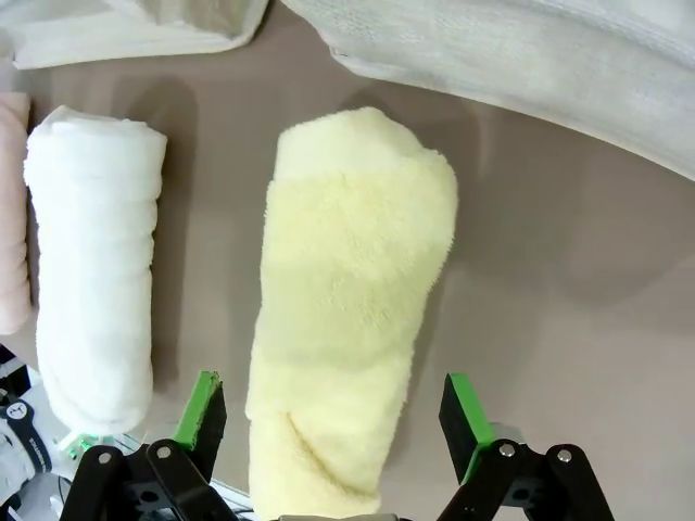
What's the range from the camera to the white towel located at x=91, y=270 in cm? 18.0 cm
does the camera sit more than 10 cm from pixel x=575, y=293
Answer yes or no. yes
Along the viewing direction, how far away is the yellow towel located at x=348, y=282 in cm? 13.4 cm
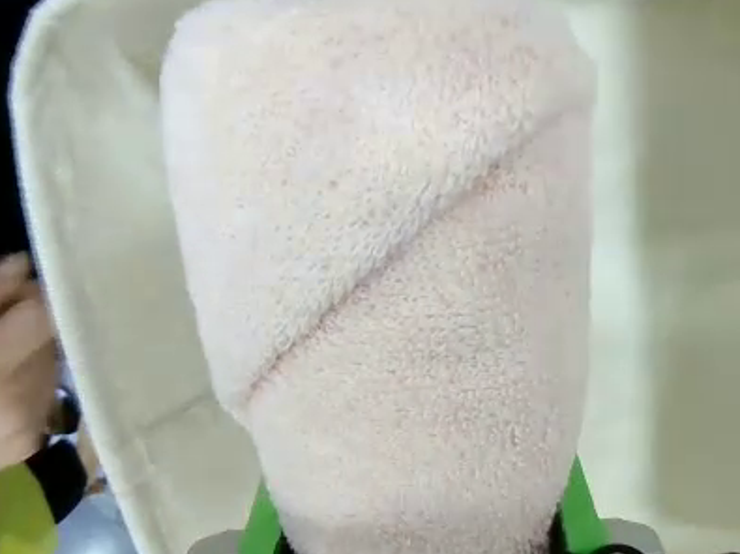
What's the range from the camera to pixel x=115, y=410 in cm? 19.2 cm
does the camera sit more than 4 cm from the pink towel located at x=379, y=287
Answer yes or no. yes
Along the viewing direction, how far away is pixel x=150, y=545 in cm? 19.8 cm
